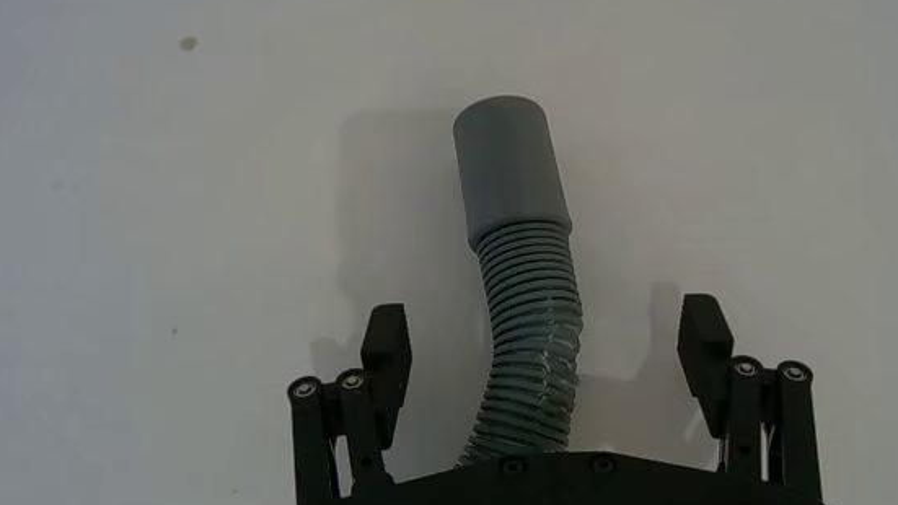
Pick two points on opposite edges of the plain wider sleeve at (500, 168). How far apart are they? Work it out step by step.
True size: about 2.5 cm
Edges: (460, 176), (557, 159)
Size in pixels = sqrt((557 - 460)^2 + (176 - 159)^2) = 98 px
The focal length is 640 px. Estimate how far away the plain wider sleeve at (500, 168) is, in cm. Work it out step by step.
Distance from the camera = focal length * true size / size in pixels = 640 * 2.5 / 98 = 16.3 cm
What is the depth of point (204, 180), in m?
0.190
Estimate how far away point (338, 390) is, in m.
0.151
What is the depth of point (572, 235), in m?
0.180
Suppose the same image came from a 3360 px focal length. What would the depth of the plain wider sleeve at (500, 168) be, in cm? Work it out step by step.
Distance from the camera = focal length * true size / size in pixels = 3360 * 2.5 / 98 = 85.7 cm
